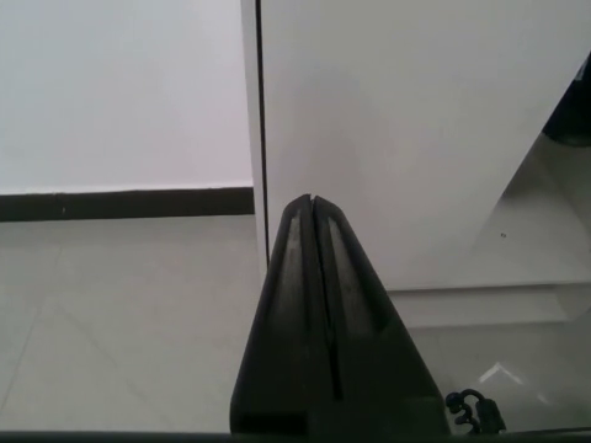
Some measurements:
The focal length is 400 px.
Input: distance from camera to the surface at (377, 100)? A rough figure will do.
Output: 281 mm
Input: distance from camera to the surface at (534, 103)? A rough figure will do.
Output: 291 mm
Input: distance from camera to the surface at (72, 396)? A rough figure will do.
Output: 498 mm
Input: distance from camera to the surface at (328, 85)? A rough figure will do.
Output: 269 mm
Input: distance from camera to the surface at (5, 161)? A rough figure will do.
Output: 574 mm
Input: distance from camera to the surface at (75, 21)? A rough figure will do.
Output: 447 mm
